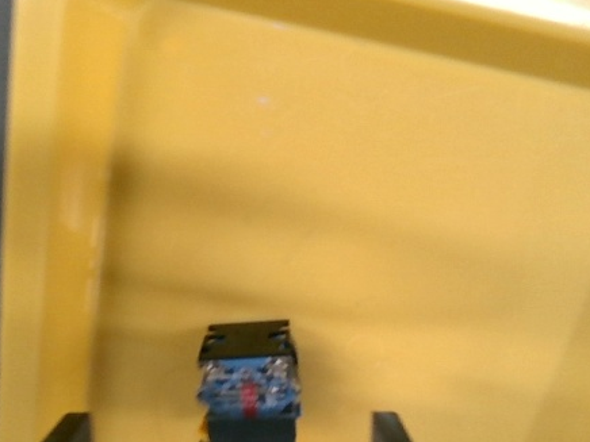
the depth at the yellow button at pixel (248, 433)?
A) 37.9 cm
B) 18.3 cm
B

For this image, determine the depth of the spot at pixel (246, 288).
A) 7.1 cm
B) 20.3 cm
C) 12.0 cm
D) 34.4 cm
B

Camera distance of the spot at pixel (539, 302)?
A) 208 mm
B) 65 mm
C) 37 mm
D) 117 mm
A

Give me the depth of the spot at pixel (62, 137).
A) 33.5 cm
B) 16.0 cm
B

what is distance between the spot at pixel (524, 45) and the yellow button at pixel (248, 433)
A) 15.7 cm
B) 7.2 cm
A

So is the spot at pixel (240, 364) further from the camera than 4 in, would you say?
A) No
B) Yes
B

